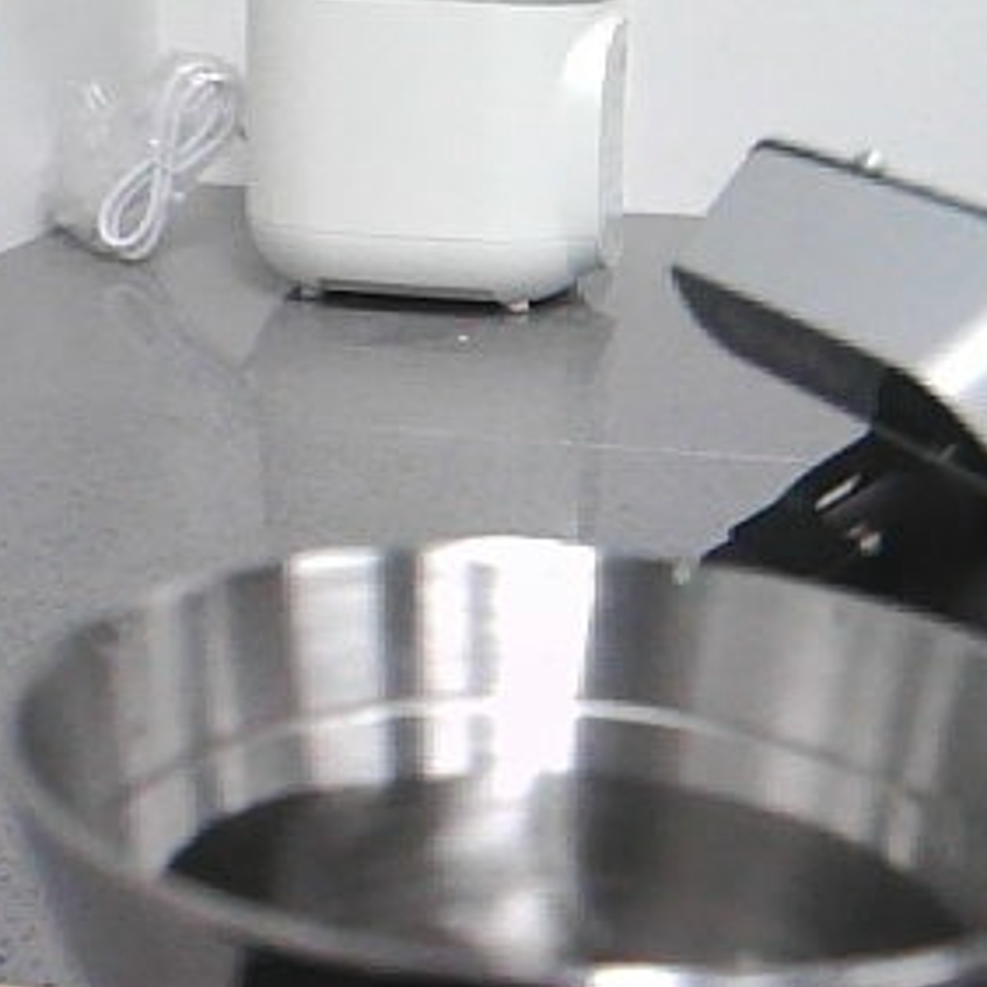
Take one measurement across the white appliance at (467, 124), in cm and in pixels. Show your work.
Real span ~ 19.9 cm
Opposite edges: (246, 124), (617, 124)
Span in the image = 617 - 246 = 371 px
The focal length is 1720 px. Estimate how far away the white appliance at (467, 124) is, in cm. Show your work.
Depth = focal length * real span / span in the image = 1720 * 19.9 / 371 = 92.3 cm
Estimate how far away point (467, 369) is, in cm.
84.6
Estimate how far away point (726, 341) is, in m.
0.265
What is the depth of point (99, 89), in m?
1.068
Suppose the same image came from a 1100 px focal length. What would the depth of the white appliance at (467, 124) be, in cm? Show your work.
Depth = focal length * real span / span in the image = 1100 * 19.9 / 371 = 59.0 cm
